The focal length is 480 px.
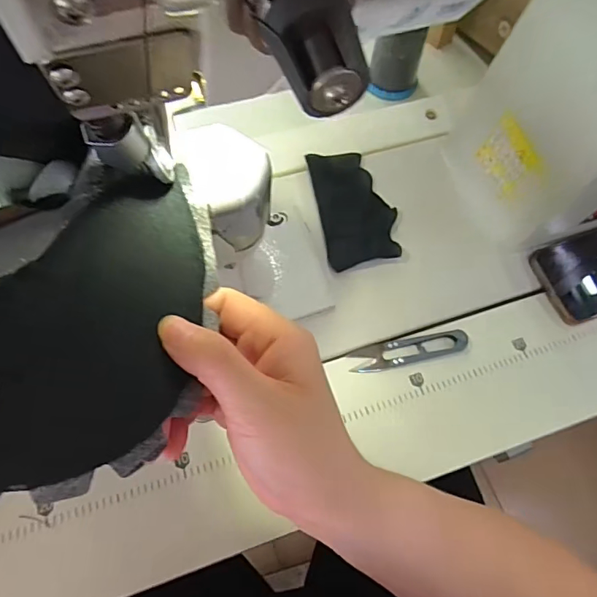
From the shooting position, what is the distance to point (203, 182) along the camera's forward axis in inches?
9.70

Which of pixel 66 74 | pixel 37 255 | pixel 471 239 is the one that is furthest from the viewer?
pixel 471 239

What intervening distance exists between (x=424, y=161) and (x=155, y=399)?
0.35 meters

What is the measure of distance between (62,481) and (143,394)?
4.3 cm

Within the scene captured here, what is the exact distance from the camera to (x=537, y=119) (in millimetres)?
365

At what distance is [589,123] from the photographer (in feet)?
1.07

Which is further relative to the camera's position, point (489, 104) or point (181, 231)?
point (489, 104)

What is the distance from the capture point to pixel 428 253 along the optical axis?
441mm

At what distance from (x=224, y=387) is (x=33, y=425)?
0.07 metres

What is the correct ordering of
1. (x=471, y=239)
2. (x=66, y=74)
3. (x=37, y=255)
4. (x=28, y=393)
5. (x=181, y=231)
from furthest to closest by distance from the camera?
(x=471, y=239), (x=181, y=231), (x=37, y=255), (x=28, y=393), (x=66, y=74)

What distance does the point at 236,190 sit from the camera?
0.25 metres

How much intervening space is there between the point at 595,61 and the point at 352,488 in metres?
0.30

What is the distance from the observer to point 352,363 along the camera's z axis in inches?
15.99

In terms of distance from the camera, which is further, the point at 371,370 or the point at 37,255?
the point at 371,370

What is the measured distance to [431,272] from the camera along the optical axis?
17.34 inches

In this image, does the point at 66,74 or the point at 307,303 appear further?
the point at 307,303

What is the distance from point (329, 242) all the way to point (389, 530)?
0.25 m

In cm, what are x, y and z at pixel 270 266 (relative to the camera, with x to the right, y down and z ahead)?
(-2.4, -2.7, 40.7)

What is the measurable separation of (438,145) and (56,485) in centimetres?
42.0

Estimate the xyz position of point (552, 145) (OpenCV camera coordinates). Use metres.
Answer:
(0.190, -0.114, 0.360)

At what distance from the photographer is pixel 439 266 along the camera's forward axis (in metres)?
0.44

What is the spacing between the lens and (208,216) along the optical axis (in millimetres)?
244

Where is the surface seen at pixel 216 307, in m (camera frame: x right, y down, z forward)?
(-0.040, 0.004, 0.234)
